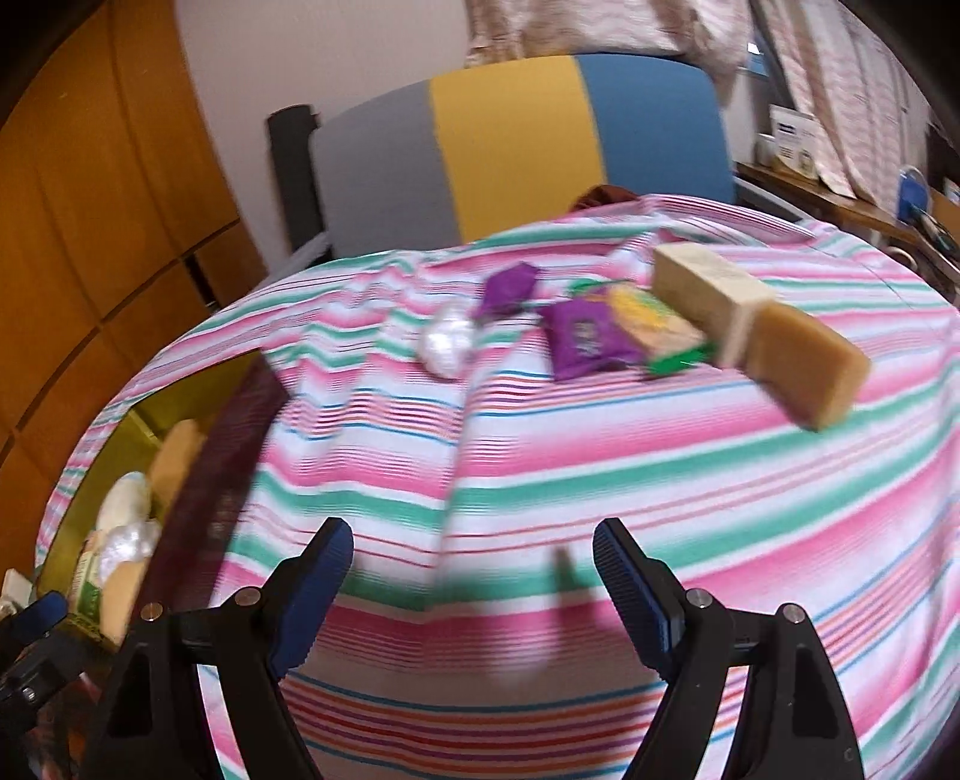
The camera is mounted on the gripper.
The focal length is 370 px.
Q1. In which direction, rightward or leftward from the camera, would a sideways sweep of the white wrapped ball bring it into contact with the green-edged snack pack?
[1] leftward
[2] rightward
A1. 2

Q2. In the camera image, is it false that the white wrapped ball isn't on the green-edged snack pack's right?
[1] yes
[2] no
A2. 2

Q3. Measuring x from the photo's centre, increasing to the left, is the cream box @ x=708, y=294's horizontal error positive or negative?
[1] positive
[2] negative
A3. 2

